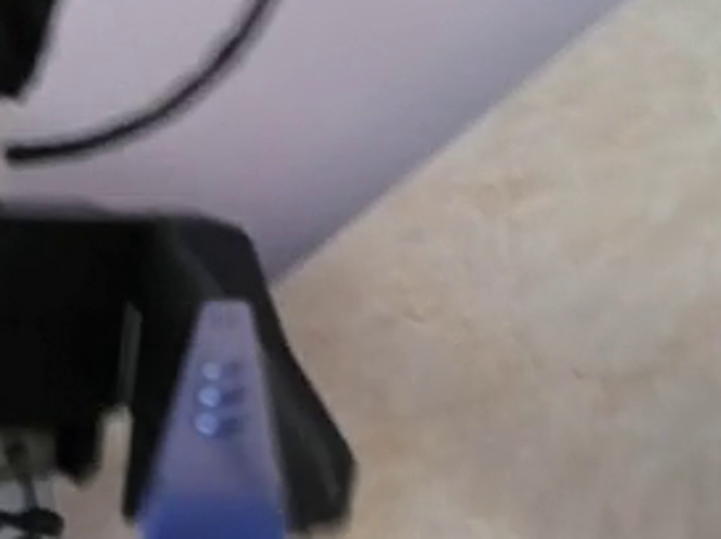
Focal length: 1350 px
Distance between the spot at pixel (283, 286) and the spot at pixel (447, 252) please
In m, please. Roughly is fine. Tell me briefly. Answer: Close to 0.12 m.
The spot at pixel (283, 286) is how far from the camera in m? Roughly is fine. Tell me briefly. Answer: Depth: 0.78 m.
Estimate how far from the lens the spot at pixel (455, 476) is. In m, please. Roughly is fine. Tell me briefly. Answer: About 0.56 m from the camera.
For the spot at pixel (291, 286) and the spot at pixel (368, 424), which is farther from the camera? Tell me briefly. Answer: The spot at pixel (291, 286), I'd say.
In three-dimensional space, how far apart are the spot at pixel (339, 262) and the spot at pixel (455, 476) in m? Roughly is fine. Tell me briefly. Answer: Roughly 0.23 m in a straight line.
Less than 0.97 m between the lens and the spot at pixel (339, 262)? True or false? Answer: true
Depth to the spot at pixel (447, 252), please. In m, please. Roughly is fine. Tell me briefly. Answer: 0.70 m or so.
